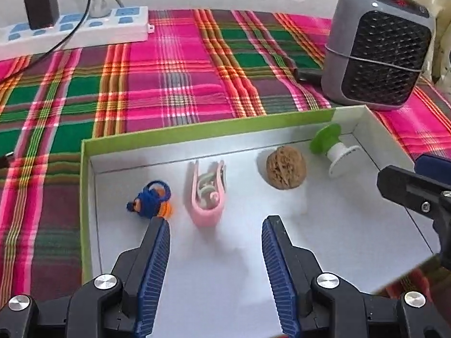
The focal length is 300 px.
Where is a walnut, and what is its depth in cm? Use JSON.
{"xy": [286, 166], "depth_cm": 20.3}
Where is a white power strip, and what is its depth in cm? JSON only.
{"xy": [128, 24], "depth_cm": 34.6}
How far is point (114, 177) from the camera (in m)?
0.21
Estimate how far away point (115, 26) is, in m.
0.34
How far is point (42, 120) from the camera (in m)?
0.25
